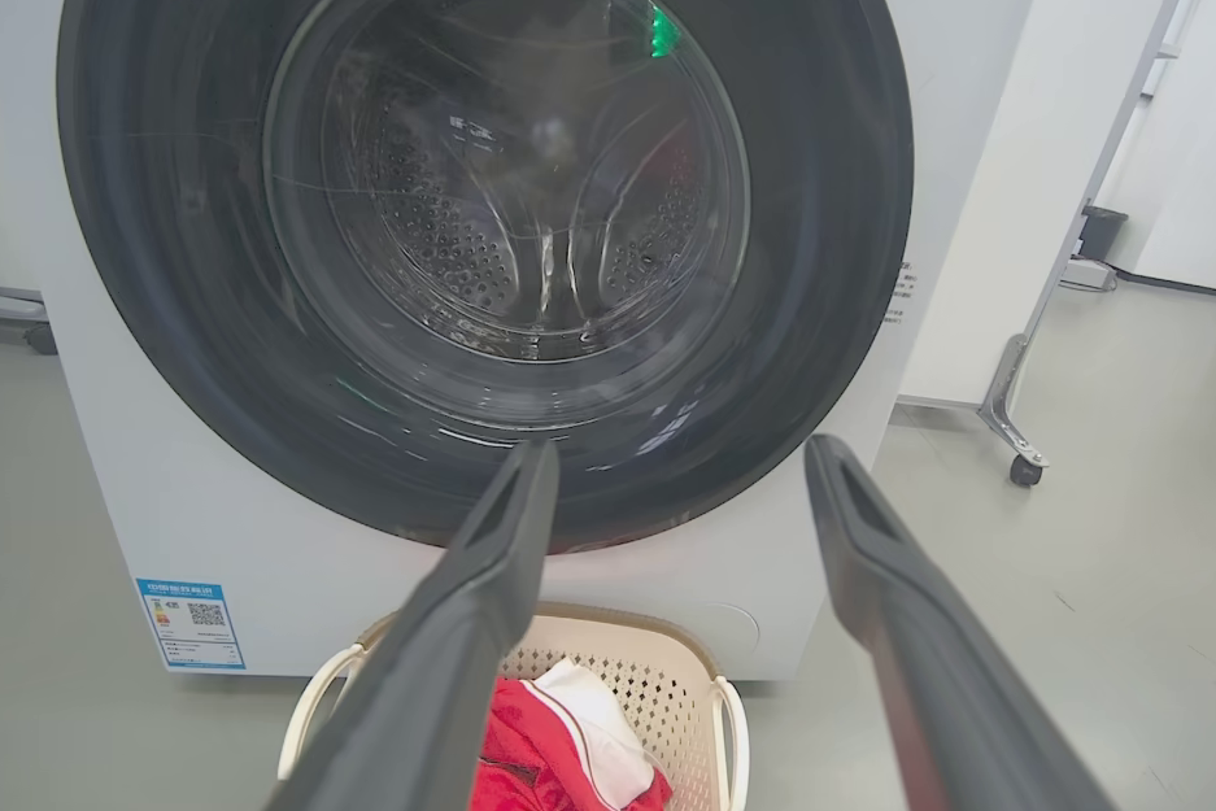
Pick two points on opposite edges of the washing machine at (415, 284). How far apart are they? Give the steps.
True size: about 56.5 cm
Edge pixels: (42, 284), (932, 284)
Size in the image = 932 - 42 = 890 px
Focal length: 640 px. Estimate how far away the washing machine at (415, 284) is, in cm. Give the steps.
Depth = focal length * true size / size in the image = 640 * 56.5 / 890 = 40.6 cm
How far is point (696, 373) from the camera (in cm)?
44.6
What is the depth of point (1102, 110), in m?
0.935
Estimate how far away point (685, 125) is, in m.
0.398
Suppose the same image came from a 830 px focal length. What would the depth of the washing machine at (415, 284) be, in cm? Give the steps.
Depth = focal length * true size / size in the image = 830 * 56.5 / 890 = 52.7 cm
